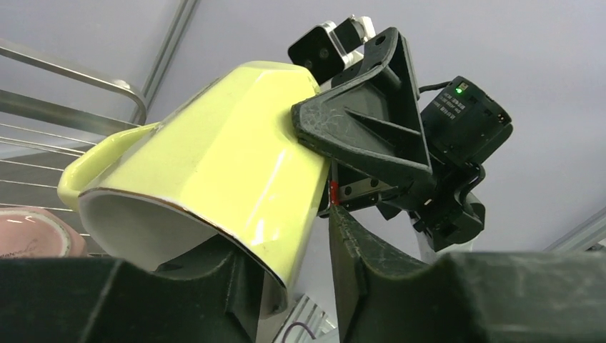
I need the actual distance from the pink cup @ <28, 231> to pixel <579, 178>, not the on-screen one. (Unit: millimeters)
788 millimeters or so.
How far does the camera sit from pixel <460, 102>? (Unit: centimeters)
Somewhere near 24.0 centimeters.
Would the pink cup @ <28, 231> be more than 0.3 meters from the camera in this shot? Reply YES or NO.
NO
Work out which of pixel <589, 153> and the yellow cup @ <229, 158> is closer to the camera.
The yellow cup @ <229, 158> is the nearer one.
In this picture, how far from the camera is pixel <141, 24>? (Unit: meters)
That's 0.755 meters.
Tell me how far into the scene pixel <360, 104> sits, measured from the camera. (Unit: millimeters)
Looks like 154 millimeters.
